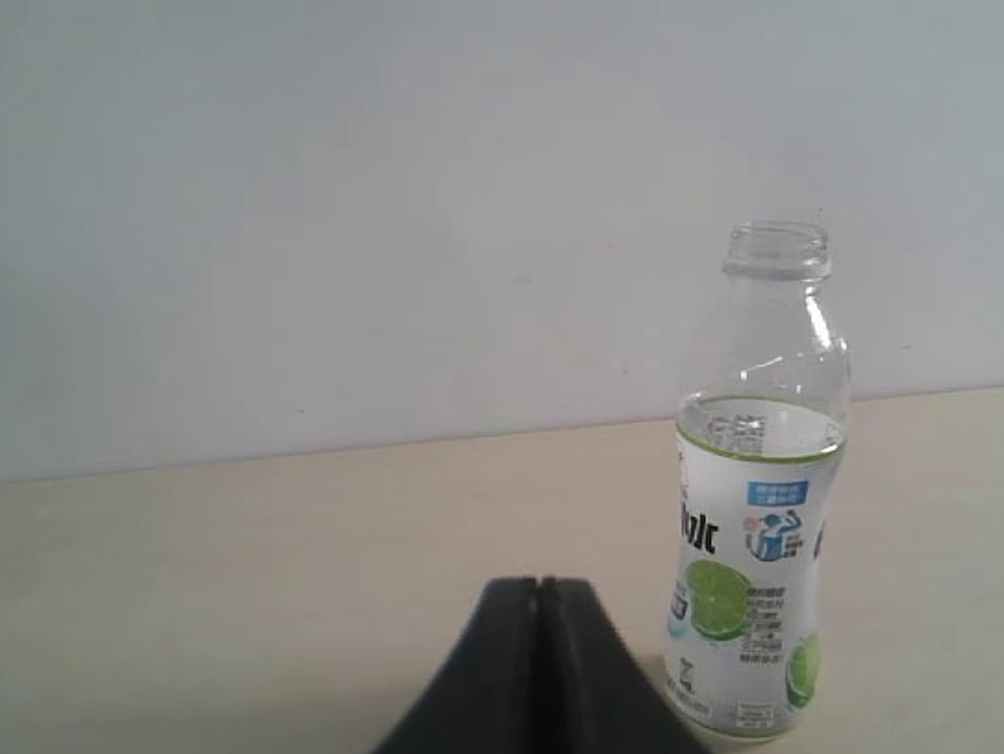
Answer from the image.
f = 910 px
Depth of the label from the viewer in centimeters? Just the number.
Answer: 39.6
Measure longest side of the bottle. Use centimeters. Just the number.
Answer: 22.2
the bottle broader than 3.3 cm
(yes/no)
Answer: yes
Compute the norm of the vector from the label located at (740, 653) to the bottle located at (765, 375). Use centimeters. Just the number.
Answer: 12.4
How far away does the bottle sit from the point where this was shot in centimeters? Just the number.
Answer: 36.2
